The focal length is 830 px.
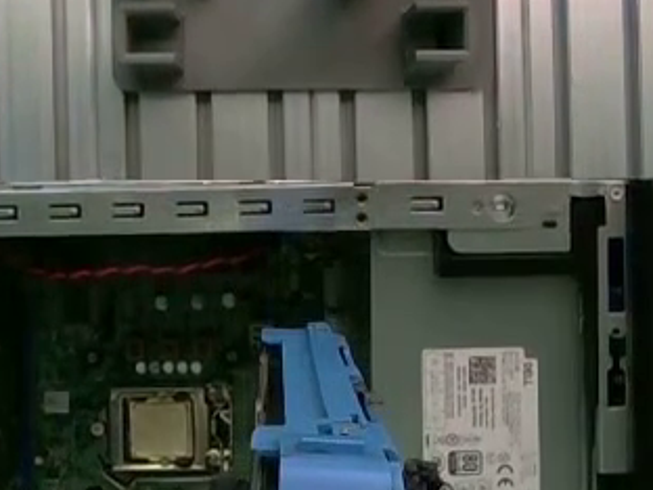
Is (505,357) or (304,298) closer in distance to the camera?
(505,357)

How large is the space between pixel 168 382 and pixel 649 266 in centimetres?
25.2

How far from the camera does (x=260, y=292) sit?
0.444m

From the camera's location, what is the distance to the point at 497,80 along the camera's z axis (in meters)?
0.461

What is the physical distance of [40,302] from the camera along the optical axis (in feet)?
1.433

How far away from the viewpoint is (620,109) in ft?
1.528

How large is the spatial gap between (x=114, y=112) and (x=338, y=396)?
305 millimetres

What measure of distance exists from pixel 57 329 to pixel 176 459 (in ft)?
0.308

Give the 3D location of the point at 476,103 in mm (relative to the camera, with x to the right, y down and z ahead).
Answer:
(82, -78, 459)

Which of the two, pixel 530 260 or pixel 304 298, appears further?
pixel 304 298

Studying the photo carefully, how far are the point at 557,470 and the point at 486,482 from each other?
0.087ft

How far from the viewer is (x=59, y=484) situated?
0.443 metres

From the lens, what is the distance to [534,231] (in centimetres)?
29.6

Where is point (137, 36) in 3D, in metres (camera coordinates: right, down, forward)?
(-0.098, -0.108, 0.418)

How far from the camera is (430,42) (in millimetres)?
437

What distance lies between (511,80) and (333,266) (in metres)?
0.143

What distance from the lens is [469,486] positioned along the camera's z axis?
0.313m

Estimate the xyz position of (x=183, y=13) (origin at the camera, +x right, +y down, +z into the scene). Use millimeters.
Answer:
(-78, -125, 438)

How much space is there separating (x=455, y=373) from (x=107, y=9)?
27.5 centimetres

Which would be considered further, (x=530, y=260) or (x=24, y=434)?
(x=24, y=434)

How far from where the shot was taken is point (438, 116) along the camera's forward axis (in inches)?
18.03
